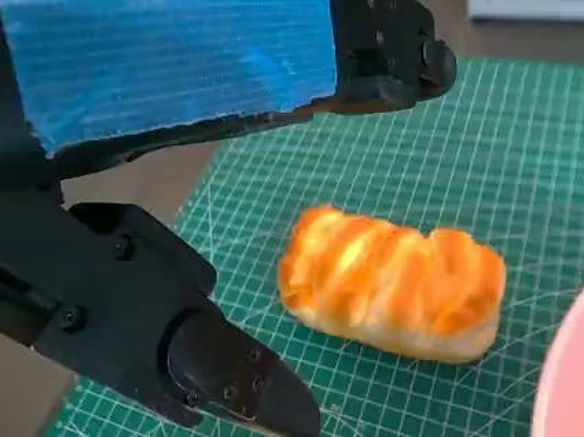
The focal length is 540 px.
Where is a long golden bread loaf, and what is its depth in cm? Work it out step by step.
Position in the image: (392, 282)
Edge pixels: (277, 265), (501, 305)
Span in the image = √((501 - 277)² + (305 - 265)²) = 228 px
True span ≈ 10.8 cm
Distance = focal length × true span / span in the image = 540 × 10.8 / 228 = 25.6 cm
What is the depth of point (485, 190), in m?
0.316
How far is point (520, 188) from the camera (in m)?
0.312
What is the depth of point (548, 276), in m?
0.277
